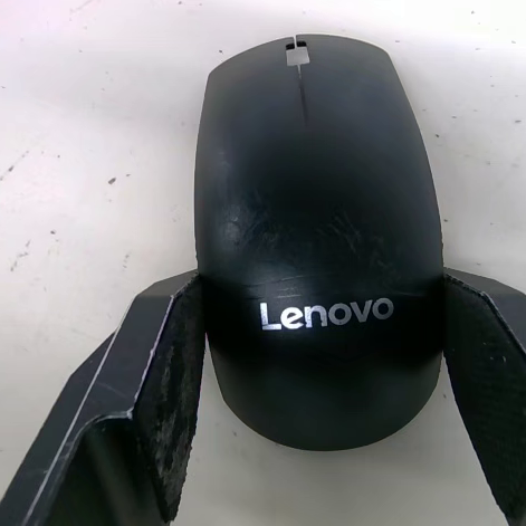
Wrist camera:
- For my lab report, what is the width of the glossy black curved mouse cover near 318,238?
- 5.2 centimetres.
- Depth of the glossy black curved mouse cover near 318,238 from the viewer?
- 8.5 centimetres.
